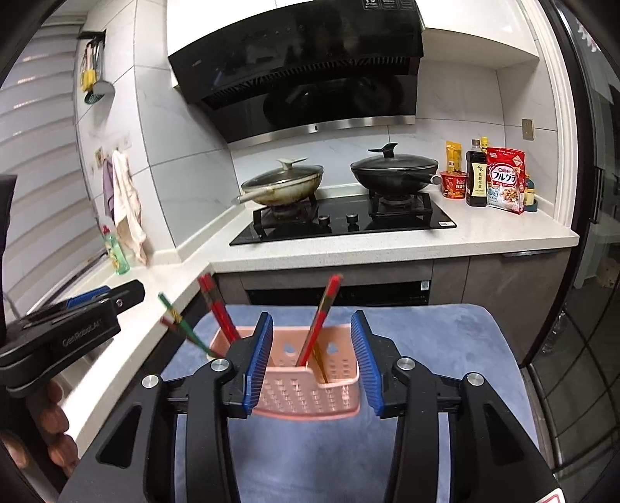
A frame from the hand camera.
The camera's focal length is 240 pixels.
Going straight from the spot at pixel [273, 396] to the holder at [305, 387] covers 5.9 cm.
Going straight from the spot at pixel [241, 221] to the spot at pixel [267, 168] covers 31.5 cm.
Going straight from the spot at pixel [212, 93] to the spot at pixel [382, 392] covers 100.7 cm.
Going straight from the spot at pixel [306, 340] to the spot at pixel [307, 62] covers 83.0 cm.
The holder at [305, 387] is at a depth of 25.7 cm.
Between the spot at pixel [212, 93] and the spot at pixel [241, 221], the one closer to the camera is the spot at pixel [212, 93].
